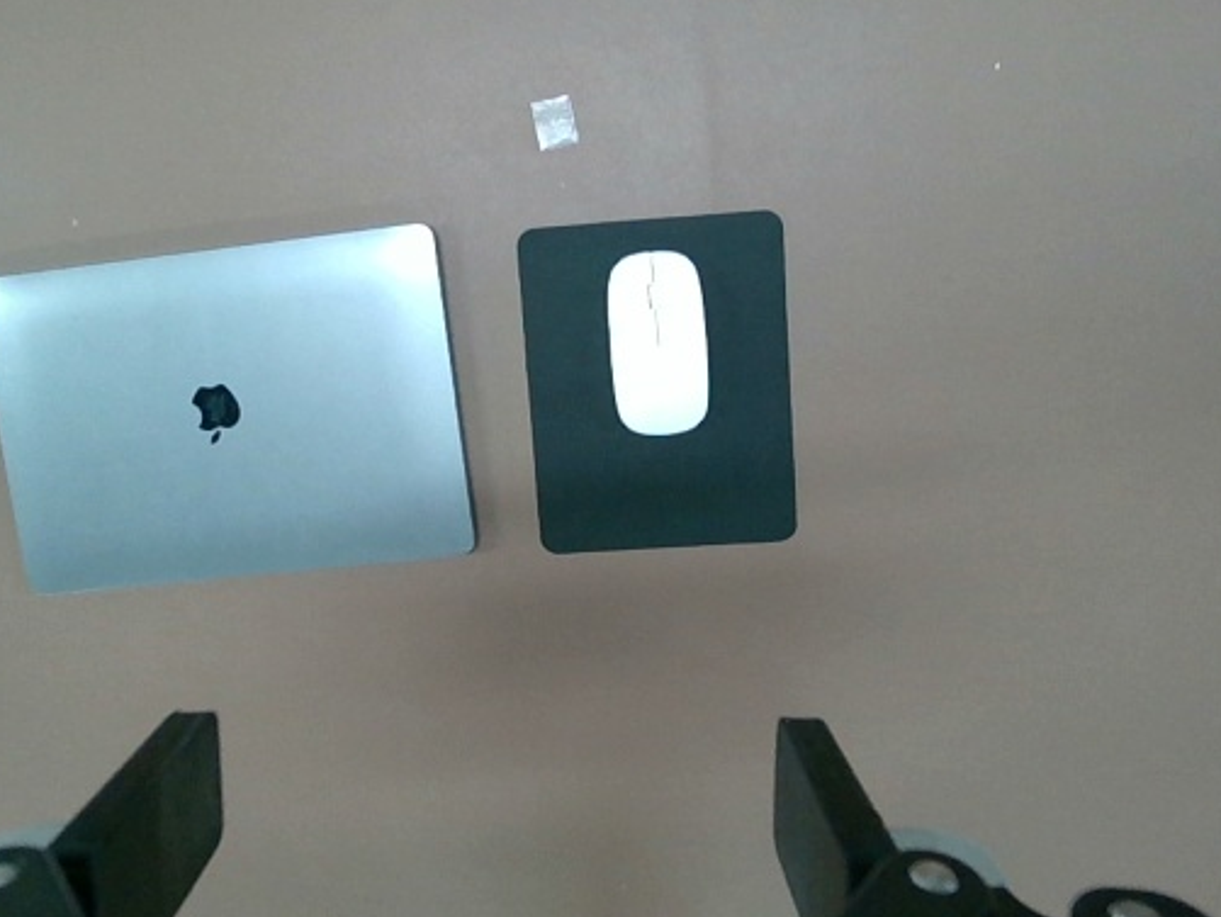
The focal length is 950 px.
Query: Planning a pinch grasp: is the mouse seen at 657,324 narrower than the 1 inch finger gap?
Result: nope
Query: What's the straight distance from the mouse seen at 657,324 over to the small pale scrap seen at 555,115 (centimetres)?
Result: They're about 14.2 centimetres apart.
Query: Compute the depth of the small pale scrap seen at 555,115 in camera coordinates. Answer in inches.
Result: Its depth is about 22.6 inches.
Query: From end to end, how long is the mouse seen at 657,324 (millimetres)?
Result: I'd say 115 millimetres.
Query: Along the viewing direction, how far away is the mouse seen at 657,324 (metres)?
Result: It's 0.585 metres away.
